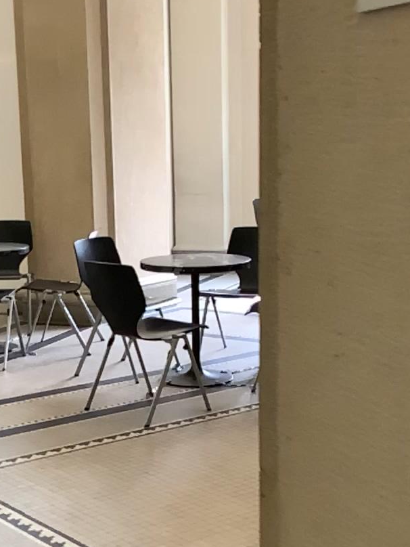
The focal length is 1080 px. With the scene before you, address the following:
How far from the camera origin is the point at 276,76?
1137mm

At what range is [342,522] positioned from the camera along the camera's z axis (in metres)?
0.96

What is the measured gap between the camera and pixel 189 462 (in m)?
4.67

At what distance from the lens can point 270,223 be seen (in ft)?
3.74

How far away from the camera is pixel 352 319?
0.93 meters

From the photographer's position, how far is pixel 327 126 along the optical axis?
95 centimetres

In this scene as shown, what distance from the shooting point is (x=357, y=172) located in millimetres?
902

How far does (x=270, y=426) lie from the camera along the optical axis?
45.0 inches
